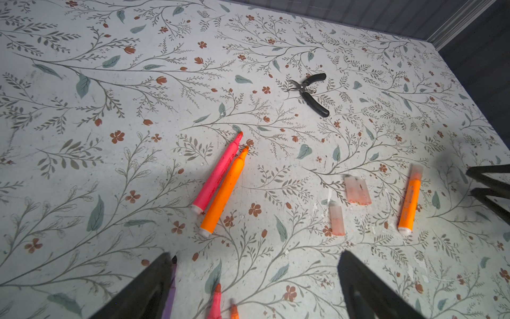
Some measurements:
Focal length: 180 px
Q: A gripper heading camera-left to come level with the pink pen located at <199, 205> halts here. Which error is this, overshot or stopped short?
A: Stopped short.
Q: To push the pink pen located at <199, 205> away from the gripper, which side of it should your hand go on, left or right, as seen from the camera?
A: Right.
